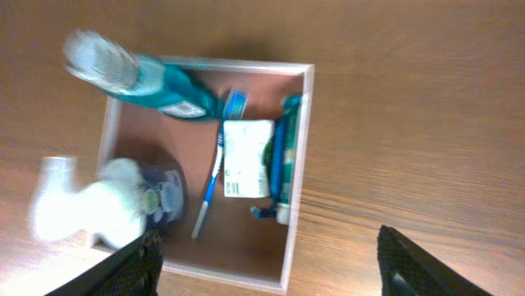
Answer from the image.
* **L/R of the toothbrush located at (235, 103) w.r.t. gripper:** Left.
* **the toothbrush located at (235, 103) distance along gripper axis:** 0.25m.
